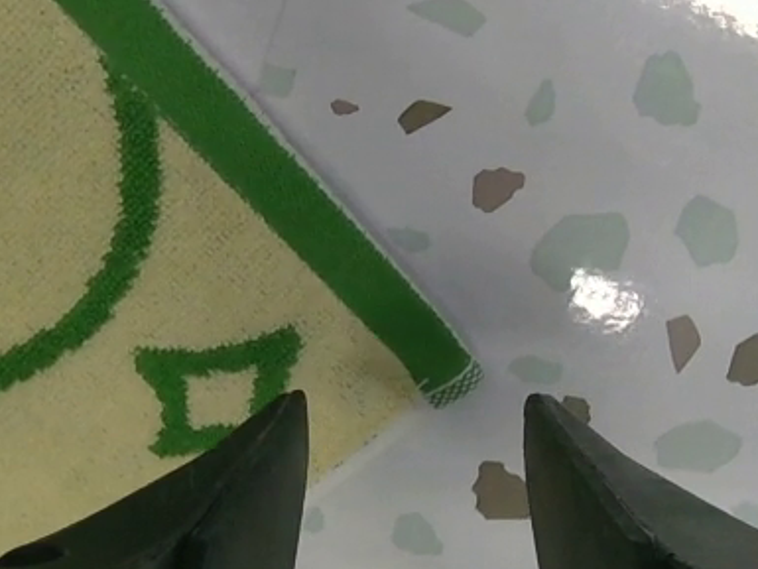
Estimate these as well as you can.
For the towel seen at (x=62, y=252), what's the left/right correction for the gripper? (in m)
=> left 0.075 meters
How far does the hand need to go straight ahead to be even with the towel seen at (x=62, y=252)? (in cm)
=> 3.3 centimeters
